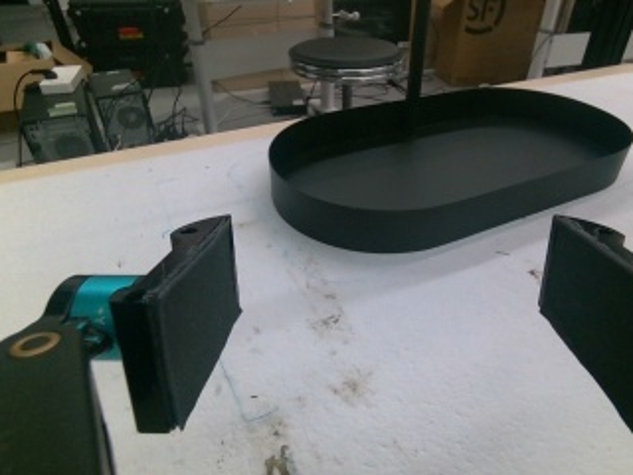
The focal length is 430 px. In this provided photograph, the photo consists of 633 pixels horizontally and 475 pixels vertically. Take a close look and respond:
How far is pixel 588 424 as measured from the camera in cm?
16.1

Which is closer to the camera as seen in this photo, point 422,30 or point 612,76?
point 422,30

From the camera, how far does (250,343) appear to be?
0.203 m

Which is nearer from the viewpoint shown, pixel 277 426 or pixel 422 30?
pixel 277 426

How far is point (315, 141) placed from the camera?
35.0cm

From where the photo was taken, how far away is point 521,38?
2.233 metres

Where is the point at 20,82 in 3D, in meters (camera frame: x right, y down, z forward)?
(-0.930, -0.491, 1.431)

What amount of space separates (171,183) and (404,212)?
0.184 metres

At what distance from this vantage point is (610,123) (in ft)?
1.117

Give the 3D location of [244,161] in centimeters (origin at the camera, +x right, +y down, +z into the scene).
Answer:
(-5.8, -6.2, 35.5)

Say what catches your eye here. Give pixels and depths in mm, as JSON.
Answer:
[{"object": "brown cardboard box", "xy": [487, 32], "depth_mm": 2261}]

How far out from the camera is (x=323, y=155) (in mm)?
350

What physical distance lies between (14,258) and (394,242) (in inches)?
8.68

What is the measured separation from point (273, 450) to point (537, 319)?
13.9cm

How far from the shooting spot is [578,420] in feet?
0.534

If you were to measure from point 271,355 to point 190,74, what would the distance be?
256.7 centimetres

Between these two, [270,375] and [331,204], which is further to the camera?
[331,204]

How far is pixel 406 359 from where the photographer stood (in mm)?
191
